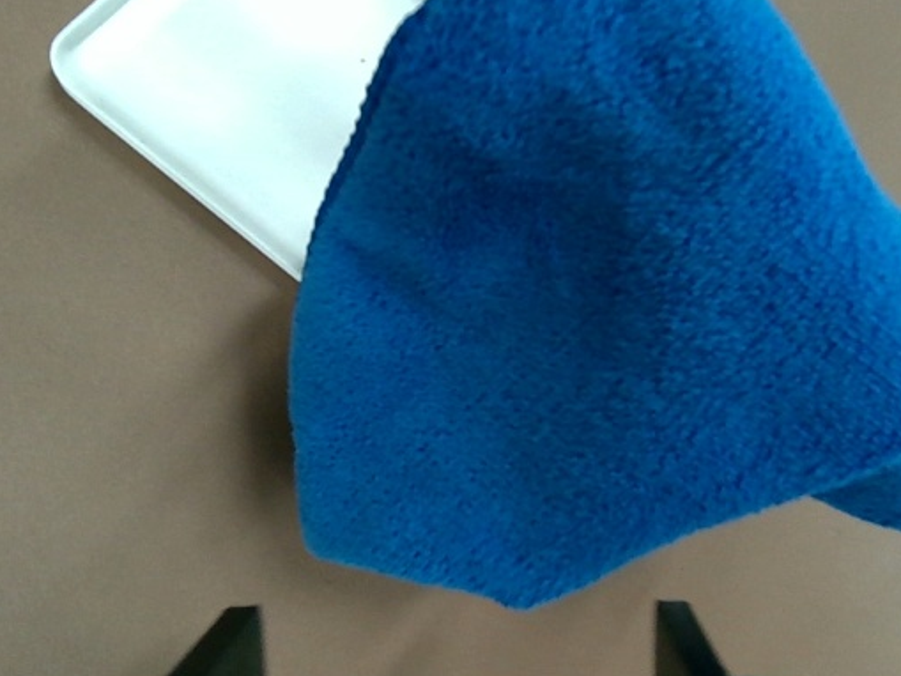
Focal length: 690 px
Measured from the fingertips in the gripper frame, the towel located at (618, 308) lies 3.0 cm to the right, 7.5 cm up and 4.0 cm back.
